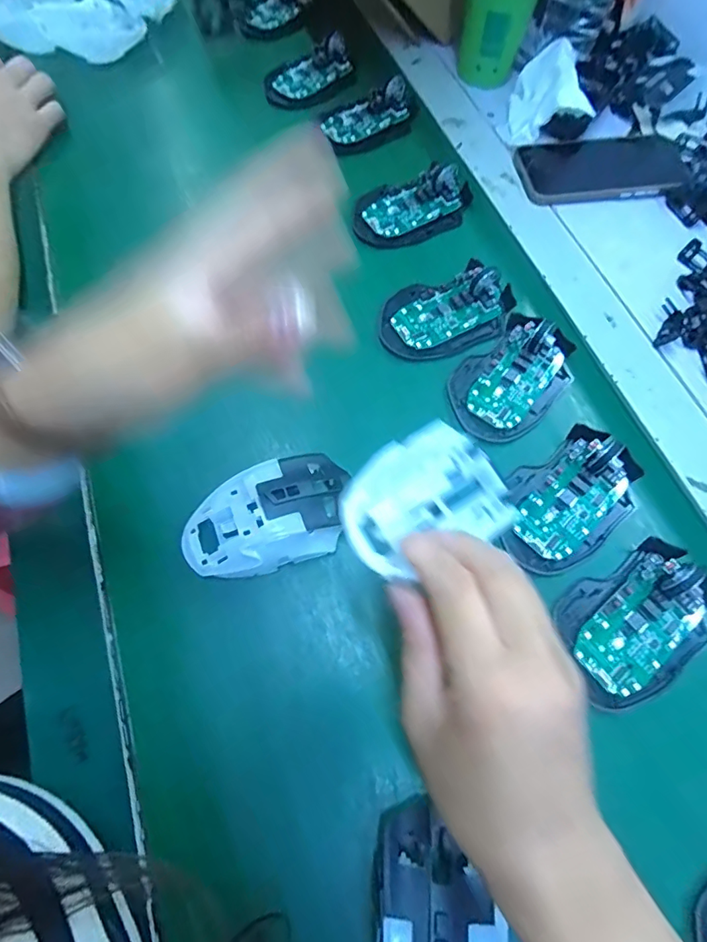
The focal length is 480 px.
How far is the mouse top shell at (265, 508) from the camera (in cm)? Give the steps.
Edges: (183, 531), (349, 478)
True size ≈ 11.5 cm
Size in the image = √((349 - 183)² + (531 - 478)²) = 174 px
Distance = focal length × true size / size in the image = 480 × 11.5 / 174 = 31.7 cm
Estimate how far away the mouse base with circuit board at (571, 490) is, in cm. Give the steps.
Edges: (626, 447), (515, 559)
True size ≈ 11.1 cm
Size in the image = √((626 - 515)² + (559 - 447)²) = 158 px
Distance = focal length × true size / size in the image = 480 × 11.1 / 158 = 33.7 cm
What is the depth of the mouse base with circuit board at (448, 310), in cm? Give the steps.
Edges: (381, 343), (510, 287)
True size ≈ 11.5 cm
Size in the image = √((510 - 381)² + (343 - 287)²) = 141 px
Distance = focal length × true size / size in the image = 480 × 11.5 / 141 = 39.1 cm
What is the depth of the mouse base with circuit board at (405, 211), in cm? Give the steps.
Edges: (354, 234), (468, 183)
True size ≈ 11.6 cm
Size in the image = √((468 - 354)² + (234 - 183)²) = 125 px
Distance = focal length × true size / size in the image = 480 × 11.6 / 125 = 44.5 cm
